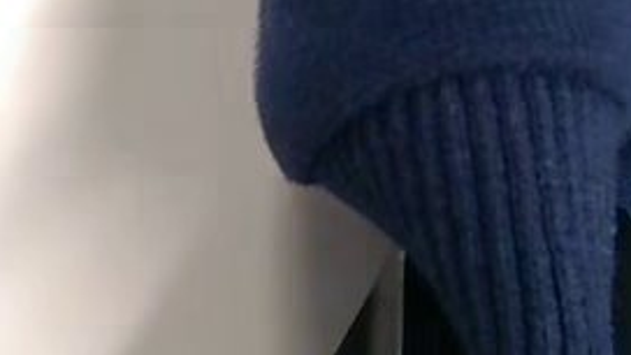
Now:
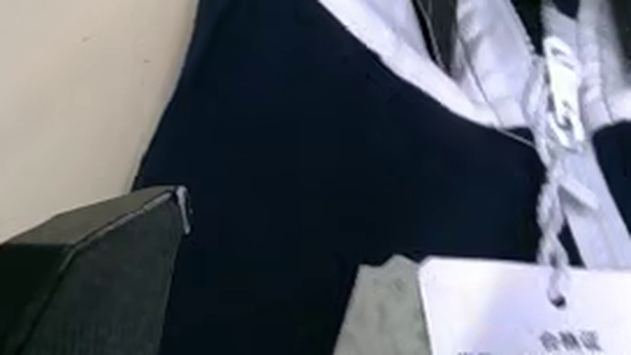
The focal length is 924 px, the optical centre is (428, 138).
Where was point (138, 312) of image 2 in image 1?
on the gripper
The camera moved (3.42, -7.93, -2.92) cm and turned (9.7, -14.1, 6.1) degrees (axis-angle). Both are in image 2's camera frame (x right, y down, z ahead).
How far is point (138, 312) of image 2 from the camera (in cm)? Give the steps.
Same point in image 1: it moves with the camera, so can't triangulate
Depth by eye: about 8.8 cm
